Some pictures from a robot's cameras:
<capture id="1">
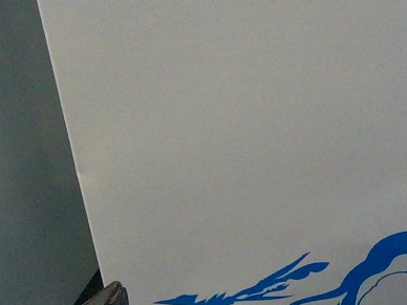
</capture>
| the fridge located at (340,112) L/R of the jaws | Right. |
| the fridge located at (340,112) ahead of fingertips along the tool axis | 12 centimeters. |
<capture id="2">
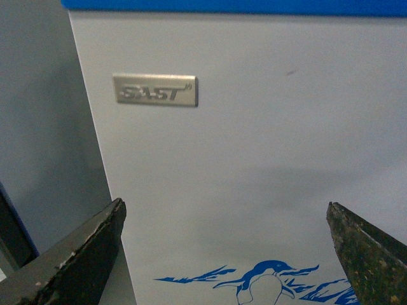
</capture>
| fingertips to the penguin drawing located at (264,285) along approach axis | 11 centimeters. |
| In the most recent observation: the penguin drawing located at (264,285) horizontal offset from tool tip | Right by 7 centimeters. |
